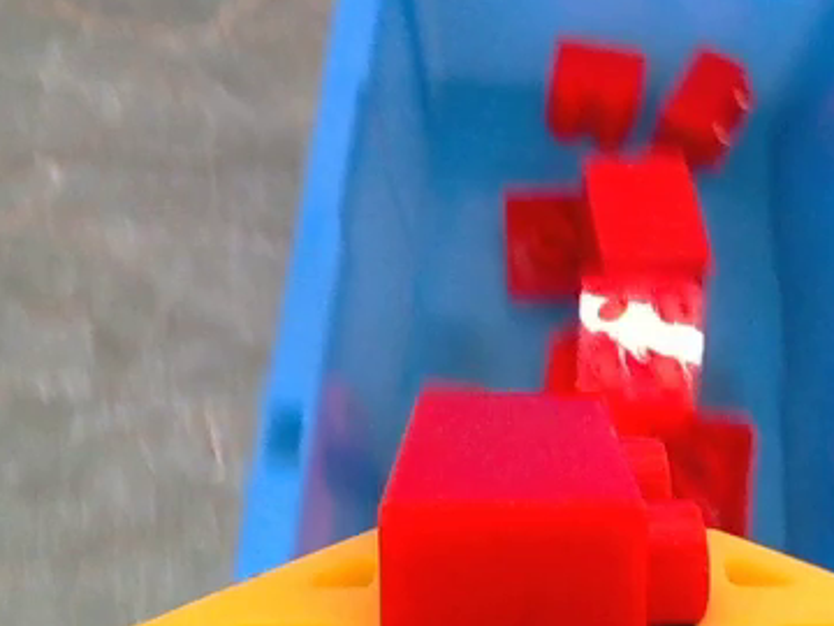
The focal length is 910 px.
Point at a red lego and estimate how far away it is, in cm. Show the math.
Pixel: (506, 541)
Endpoints: (381, 592), (649, 592)
Apparent size = 649 − 381 = 268 px
Real size ≈ 1.8 cm
Depth = focal length × real size / apparent size = 910 × 1.8 / 268 = 6.1 cm
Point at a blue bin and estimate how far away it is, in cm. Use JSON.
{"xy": [323, 290], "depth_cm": 19.6}
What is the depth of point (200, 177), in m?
0.33
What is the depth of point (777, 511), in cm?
28.0
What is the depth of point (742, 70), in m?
0.31
